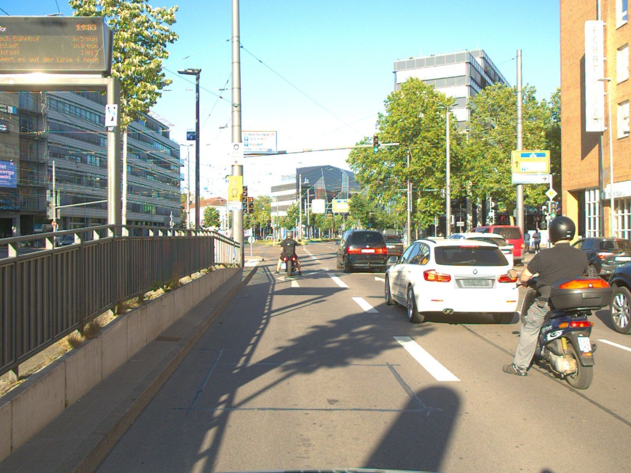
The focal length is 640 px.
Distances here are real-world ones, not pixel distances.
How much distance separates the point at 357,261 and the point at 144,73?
48.5 ft

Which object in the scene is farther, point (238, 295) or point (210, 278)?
point (238, 295)

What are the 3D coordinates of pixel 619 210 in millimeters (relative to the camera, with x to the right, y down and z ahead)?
(16158, -1328, 34227)

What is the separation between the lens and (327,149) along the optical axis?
3271 cm

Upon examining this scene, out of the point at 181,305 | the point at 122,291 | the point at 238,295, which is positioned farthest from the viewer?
the point at 238,295

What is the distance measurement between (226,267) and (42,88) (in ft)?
40.7

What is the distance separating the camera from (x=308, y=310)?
13.3 metres

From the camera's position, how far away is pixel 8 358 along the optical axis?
421cm

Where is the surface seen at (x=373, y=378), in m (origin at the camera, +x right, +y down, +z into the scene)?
(0.63, 1.48, 6.97)

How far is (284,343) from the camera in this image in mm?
9120

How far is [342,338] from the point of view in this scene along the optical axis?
377 inches

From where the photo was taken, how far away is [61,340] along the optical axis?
5.25 metres

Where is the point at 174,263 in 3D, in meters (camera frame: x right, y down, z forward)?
(-2.36, 0.43, 10.64)

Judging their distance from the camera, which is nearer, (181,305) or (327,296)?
(181,305)

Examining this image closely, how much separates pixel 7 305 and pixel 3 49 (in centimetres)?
451

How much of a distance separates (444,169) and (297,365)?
246 ft

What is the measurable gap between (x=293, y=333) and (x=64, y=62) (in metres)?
4.96

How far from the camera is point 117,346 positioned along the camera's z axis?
642cm

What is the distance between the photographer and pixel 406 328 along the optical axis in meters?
10.7

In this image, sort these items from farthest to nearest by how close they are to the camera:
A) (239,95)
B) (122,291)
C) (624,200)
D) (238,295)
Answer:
(624,200)
(239,95)
(238,295)
(122,291)

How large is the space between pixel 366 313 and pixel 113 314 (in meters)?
6.54

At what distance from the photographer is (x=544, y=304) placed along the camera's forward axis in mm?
7014

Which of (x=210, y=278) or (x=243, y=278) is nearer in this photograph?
(x=210, y=278)
